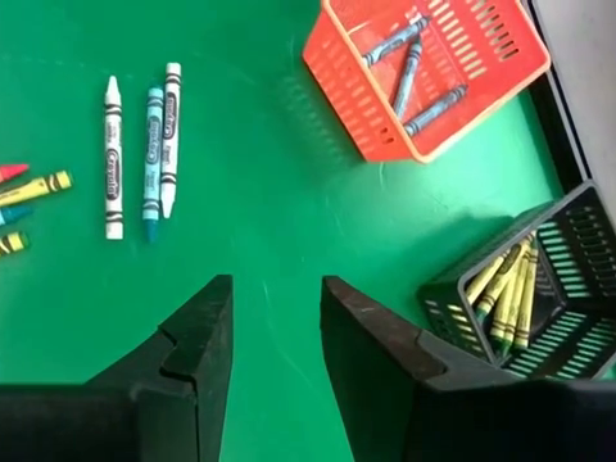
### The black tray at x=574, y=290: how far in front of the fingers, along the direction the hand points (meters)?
The black tray at x=574, y=290: 0.197 meters.

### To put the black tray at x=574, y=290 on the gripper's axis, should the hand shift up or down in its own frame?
To aim directly at the black tray at x=574, y=290, the end effector must shift, in its own frame, down.

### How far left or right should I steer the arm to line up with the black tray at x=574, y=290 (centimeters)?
It comes to 25.1 centimeters to the right.

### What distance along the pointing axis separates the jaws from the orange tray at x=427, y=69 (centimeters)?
The orange tray at x=427, y=69: 25.0 centimeters.

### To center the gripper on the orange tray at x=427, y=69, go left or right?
Hmm, right.

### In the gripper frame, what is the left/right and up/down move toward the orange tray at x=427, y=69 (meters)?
It's 0.130 meters to the right and 0.058 meters up.

